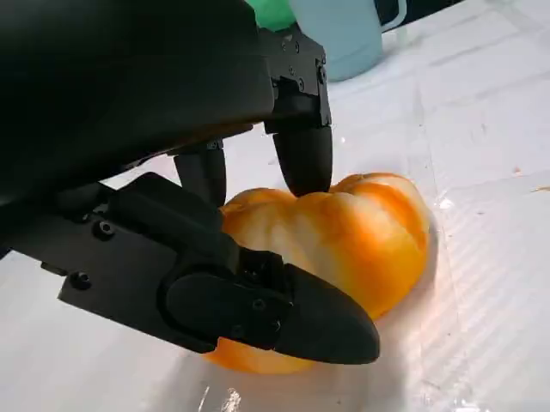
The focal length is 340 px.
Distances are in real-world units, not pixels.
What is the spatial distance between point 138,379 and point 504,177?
23.9cm

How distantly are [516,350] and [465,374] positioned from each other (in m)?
0.020

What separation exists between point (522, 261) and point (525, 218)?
0.086ft

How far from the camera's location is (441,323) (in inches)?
5.49

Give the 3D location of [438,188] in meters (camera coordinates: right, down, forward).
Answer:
(0.094, -0.011, 0.199)

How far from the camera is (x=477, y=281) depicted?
14.6 centimetres

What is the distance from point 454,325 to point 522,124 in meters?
0.145

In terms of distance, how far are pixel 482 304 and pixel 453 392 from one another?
0.128 feet

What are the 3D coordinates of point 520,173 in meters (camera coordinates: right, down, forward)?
(0.129, -0.018, 0.179)

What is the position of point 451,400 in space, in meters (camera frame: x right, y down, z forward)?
(0.060, 0.068, 0.117)

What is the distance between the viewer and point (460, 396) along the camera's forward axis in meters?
0.116

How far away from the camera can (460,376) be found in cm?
12.1

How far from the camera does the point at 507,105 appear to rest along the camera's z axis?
0.226 metres

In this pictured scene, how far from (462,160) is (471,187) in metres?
0.027

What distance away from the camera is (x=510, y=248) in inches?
5.94

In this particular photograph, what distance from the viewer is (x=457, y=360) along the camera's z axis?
126 millimetres

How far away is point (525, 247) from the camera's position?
0.148m

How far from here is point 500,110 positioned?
0.739ft
